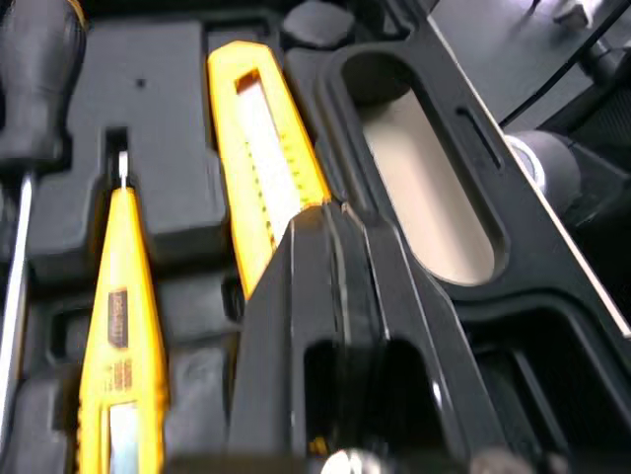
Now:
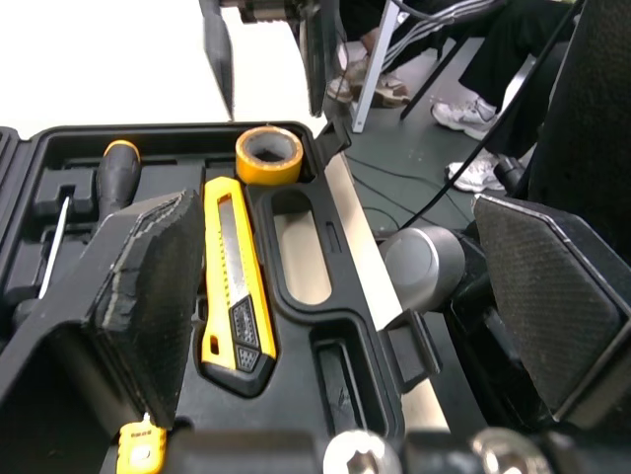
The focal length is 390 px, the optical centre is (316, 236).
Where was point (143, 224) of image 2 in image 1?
moved
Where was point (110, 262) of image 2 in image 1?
moved
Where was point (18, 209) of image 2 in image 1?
out of view
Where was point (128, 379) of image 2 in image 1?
on the gripper
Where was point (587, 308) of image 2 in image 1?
on the gripper
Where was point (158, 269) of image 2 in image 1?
on the gripper
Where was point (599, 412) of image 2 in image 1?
on the gripper
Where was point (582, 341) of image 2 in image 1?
on the gripper
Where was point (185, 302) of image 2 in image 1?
on the gripper
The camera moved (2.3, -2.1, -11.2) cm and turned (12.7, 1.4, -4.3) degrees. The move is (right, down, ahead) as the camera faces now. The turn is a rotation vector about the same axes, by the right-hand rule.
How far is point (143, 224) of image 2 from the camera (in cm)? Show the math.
Match in image 1: it moved, so can't triangulate
Estimated depth ≈ 7.0 cm
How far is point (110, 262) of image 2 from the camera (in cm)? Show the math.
Match in image 1: it moved, so can't triangulate
Estimated depth ≈ 6.1 cm
